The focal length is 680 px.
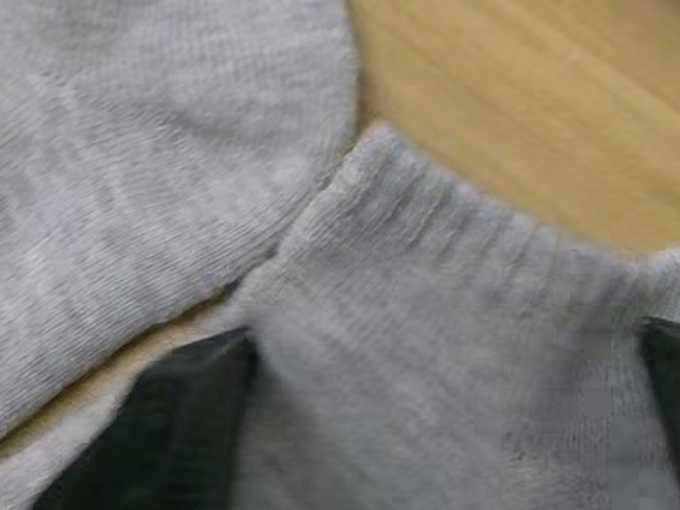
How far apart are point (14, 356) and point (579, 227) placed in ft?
0.348

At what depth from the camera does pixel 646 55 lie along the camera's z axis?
0.152 meters

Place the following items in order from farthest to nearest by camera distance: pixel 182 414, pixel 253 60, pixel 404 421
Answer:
pixel 253 60
pixel 404 421
pixel 182 414

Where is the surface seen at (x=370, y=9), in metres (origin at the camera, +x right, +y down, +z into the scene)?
(0.007, -0.055, 0.152)

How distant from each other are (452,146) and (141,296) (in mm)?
68

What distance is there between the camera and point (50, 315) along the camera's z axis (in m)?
0.118

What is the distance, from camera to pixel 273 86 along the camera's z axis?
138mm

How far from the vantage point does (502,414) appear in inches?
3.93

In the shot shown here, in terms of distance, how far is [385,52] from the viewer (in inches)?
5.81

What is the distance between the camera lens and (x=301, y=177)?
12.8cm

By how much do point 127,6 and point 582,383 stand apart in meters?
0.117

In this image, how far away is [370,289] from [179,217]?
40 mm

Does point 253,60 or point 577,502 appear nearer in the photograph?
point 577,502

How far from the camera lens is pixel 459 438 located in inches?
3.92

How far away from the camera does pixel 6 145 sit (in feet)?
0.429

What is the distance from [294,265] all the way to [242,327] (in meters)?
0.013

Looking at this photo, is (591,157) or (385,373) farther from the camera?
(591,157)

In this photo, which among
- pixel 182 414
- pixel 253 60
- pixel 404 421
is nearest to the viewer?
pixel 182 414

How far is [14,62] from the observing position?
0.138 m

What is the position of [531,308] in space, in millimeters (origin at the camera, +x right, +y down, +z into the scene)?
(30, 8, 104)

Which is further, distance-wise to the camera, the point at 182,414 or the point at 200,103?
the point at 200,103

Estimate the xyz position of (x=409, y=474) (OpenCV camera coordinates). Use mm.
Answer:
(10, 33, 99)

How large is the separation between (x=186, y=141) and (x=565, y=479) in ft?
0.296
